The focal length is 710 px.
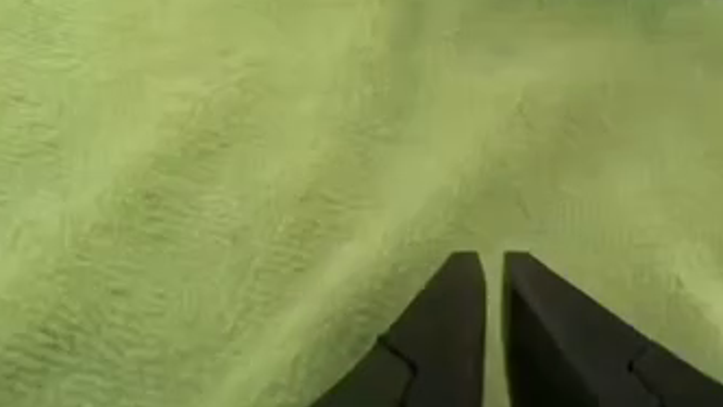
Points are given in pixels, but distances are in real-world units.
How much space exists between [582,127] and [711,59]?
38mm

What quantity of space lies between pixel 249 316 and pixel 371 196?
33 mm

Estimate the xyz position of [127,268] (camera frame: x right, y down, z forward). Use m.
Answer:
(-0.042, 0.012, 0.134)

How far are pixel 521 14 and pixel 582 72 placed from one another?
0.073 feet

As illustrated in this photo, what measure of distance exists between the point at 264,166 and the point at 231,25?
0.138 feet

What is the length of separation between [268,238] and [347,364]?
30 mm

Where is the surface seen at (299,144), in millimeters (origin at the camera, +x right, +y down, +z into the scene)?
(-13, -12, 148)

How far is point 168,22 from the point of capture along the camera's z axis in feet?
0.551

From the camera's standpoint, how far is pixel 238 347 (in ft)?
0.410

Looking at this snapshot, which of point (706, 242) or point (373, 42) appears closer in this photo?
point (706, 242)

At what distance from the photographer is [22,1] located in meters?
0.172

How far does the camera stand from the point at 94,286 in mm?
132

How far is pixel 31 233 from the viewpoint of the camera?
137 mm

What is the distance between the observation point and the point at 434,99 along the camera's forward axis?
0.154m

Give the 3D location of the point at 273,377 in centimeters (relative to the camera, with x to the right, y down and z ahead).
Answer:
(-1.4, 2.9, 12.1)

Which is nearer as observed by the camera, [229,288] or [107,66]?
[229,288]

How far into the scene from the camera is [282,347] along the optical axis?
4.88 inches

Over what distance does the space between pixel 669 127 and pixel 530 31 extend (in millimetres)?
40

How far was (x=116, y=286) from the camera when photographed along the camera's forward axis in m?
0.132

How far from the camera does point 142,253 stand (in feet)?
0.445

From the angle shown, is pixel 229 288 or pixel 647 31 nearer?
pixel 229 288
